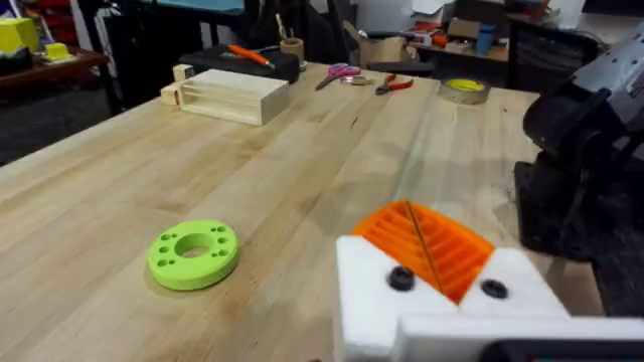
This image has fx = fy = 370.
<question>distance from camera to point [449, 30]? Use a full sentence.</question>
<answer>The camera is separated from point [449, 30] by 2021 mm.</answer>
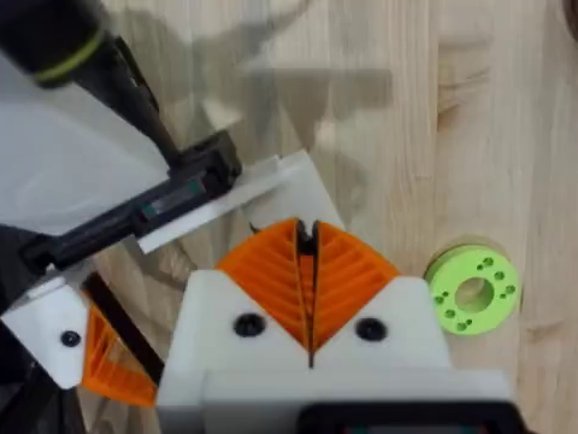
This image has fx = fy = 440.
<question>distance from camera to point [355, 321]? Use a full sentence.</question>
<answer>The camera is separated from point [355, 321] by 143 mm.</answer>
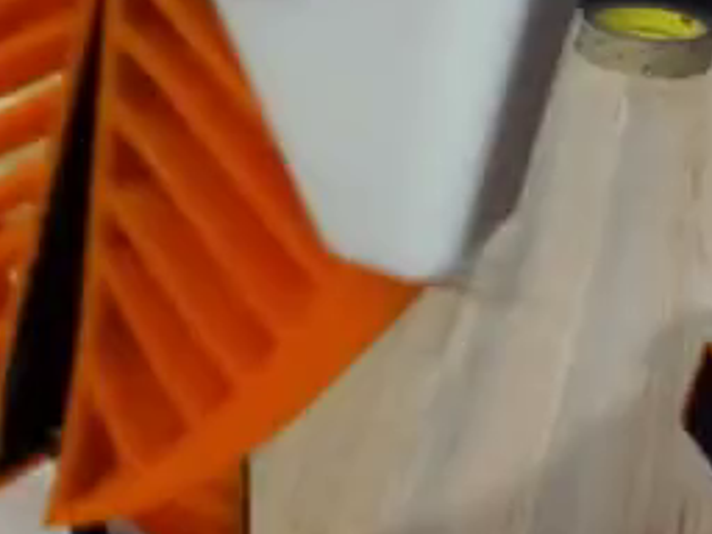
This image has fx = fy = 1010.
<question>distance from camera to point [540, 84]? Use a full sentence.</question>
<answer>The camera is separated from point [540, 84] by 114 mm.</answer>
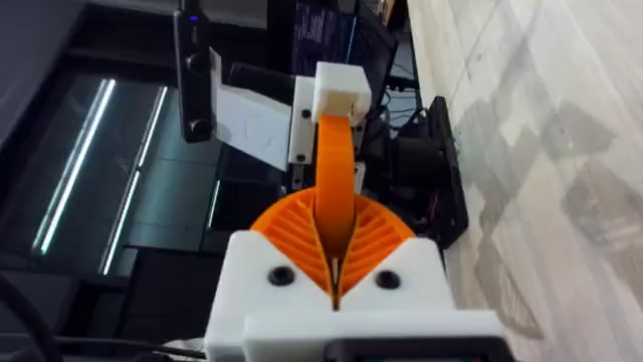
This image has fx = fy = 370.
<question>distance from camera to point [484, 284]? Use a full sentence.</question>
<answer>The camera is separated from point [484, 284] by 344 mm.</answer>
